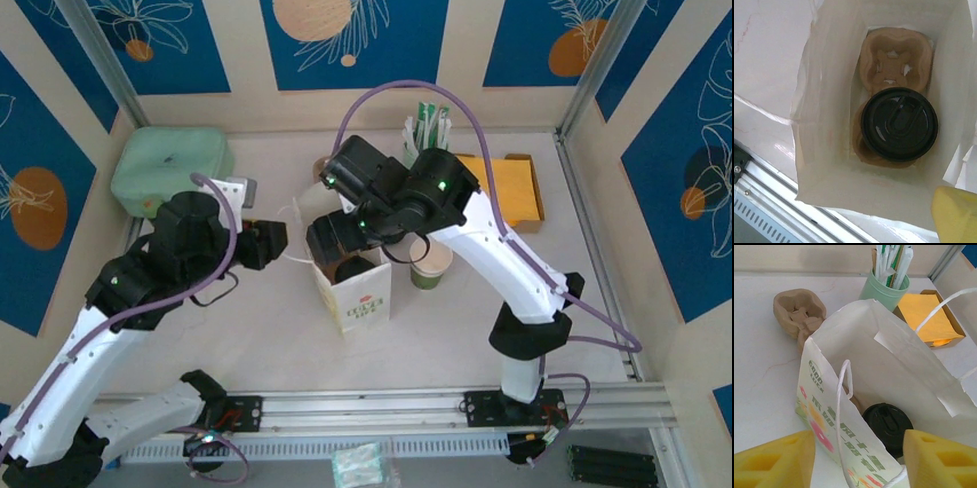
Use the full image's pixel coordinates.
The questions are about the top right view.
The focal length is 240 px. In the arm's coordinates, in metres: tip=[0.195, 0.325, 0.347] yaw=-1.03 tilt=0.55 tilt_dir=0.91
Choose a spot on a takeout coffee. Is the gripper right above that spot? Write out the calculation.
Takeout coffee: pixel (899, 122)
Spot straight below the gripper: (864, 147)
Gap right in the picture ≈ 0.039 m
Gap up in the picture ≈ 0.028 m
Picture right, in the arm's axes = (cos(yaw), sin(yaw)) = (cos(-1.03), sin(-1.03)) = (0.515, -0.857)
Picture up, in the arm's axes = (-sin(yaw), cos(yaw)) = (0.857, 0.515)
Move = gap right × picture right + gap up × picture up = 0.039 × (0.515, -0.857) + 0.028 × (0.857, 0.515) = (0.044, -0.019) m
Goal = tip + move = (0.195, 0.325) + (0.044, -0.019) = (0.239, 0.306) m
Distance to move = √(0.044² + (-0.019)²) = 0.048 m
Lined up (within 0.02 m)? 0.048 ≥ 0.02, so no
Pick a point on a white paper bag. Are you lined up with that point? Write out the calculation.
White paper bag: pixel (834, 57)
Spot straight below the gripper: (864, 147)
Gap right in the picture ≈ -0.028 m
Gap up in the picture ≈ 0.096 m
Picture right, in the arm's axes = (cos(yaw), sin(yaw)) = (cos(-1.03), sin(-1.03)) = (0.515, -0.857)
Picture up, in the arm's axes = (-sin(yaw), cos(yaw)) = (0.857, 0.515)
Move = gap right × picture right + gap up × picture up = -0.028 × (0.515, -0.857) + 0.096 × (0.857, 0.515) = (0.068, 0.073) m
Goal = tip + move = (0.195, 0.325) + (0.068, 0.073) = (0.263, 0.398) m
Distance to move = √(0.068² + 0.073²) = 0.100 m
Lined up (within 0.02 m)? 0.100 ≥ 0.02, so no
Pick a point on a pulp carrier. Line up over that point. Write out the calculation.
Pulp carrier: pixel (895, 57)
Spot straight below the gripper: (864, 147)
Gap right in the picture ≈ 0.042 m
Gap up in the picture ≈ 0.138 m
Picture right, in the arm's axes = (cos(yaw), sin(yaw)) = (cos(-1.03), sin(-1.03)) = (0.515, -0.857)
Picture up, in the arm's axes = (-sin(yaw), cos(yaw)) = (0.857, 0.515)
Move = gap right × picture right + gap up × picture up = 0.042 × (0.515, -0.857) + 0.138 × (0.857, 0.515) = (0.140, 0.035) m
Goal = tip + move = (0.195, 0.325) + (0.140, 0.035) = (0.335, 0.360) m
Distance to move = √(0.140² + 0.035²) = 0.144 m
Already lined up (within 0.02 m)? 0.144 ≥ 0.02, so no
